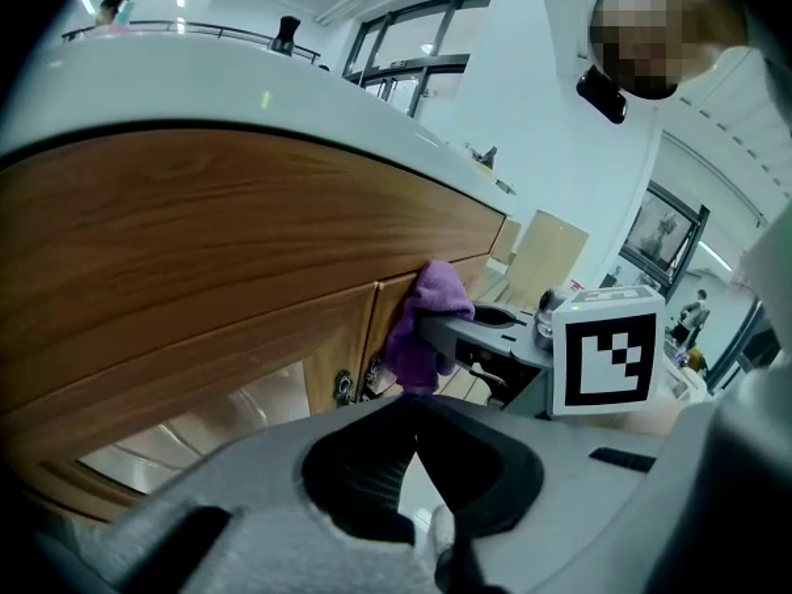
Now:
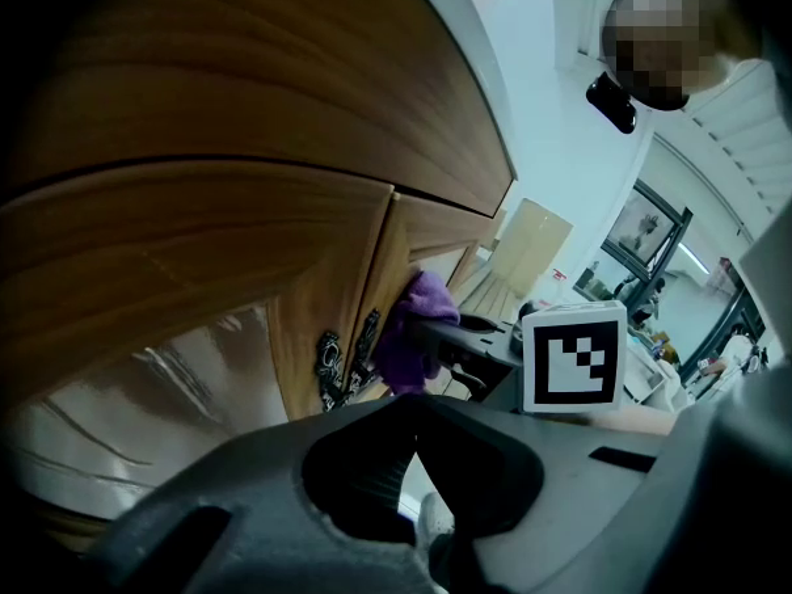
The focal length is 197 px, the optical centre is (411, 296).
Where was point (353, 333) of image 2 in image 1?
[361, 368]
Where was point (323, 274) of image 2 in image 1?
[337, 341]
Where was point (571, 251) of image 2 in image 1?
[588, 260]
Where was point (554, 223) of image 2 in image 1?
[569, 233]
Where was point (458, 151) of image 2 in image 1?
[432, 234]
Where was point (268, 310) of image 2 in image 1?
[304, 365]
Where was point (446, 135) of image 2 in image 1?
[417, 232]
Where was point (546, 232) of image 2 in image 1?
[562, 243]
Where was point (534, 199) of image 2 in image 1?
[547, 211]
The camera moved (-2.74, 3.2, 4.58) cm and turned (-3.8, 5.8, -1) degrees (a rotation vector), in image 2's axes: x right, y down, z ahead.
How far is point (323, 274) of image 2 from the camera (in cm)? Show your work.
Match in image 1: (337, 341)
Lens distortion: small
With the camera's turn undone = (337, 341) rotated by (3.8, -5.8, 1) degrees = (314, 328)
Parallax in y = 328 - 274 = 54 px
Pixels from centre = 328 - 296 = 32 px
Depth = (focal length * move down - pixels from centre * move ahead) / parallax = (197 * 3.2 - 32 * 4.58) / 54 = (630.4 - 146.56) / 54 = 483.84 / 54 = 9.0 cm
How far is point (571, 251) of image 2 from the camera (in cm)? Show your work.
Match in image 1: (588, 260)
Lens distortion: too large to triangulate
Depth by eye: about 178.2 cm
